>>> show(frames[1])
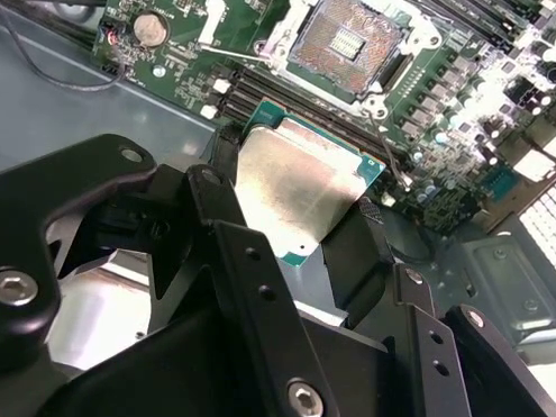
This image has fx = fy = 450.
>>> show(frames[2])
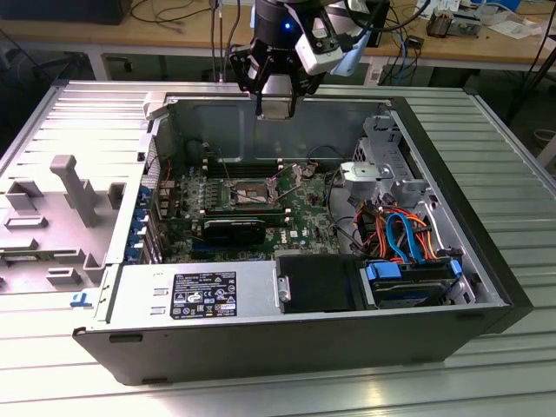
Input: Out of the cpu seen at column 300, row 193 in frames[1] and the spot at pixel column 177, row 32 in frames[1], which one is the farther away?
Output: The spot at pixel column 177, row 32 in frames[1].
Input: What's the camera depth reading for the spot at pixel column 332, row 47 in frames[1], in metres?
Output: 0.282 metres, roughly.
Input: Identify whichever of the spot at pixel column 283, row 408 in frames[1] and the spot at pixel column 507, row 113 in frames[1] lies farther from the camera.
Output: My answer is the spot at pixel column 507, row 113 in frames[1].
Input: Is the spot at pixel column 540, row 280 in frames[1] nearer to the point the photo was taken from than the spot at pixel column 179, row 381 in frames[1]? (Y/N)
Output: N
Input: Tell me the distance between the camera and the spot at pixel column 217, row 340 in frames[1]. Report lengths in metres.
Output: Estimated at 0.077 metres.
